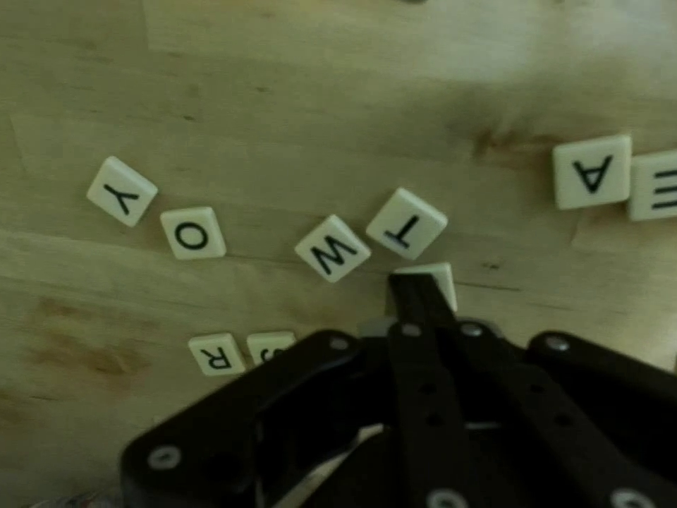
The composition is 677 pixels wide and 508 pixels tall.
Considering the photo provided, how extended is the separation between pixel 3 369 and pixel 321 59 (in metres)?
0.207

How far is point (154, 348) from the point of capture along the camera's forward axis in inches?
8.37

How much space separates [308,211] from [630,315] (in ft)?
0.360

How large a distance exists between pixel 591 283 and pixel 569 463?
10.5 cm

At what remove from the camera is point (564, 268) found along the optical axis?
0.167 m

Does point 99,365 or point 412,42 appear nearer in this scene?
point 412,42

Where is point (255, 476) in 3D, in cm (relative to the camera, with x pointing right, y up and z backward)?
(-1.4, -3.8, -8.7)

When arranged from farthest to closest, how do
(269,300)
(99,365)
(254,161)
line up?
(99,365), (269,300), (254,161)

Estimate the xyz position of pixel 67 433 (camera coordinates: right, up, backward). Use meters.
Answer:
(-0.137, -0.091, -0.255)

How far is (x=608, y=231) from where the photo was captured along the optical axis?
158 millimetres

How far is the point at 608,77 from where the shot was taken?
135 mm

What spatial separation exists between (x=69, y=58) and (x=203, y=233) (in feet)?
0.215

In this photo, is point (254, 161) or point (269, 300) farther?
point (269, 300)

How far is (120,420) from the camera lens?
243 millimetres

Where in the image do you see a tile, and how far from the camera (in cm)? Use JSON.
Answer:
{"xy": [592, 171], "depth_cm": 14.5}

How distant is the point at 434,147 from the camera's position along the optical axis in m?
0.151

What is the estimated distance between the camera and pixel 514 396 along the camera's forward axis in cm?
9.6

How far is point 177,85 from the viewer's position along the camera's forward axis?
15.1 centimetres
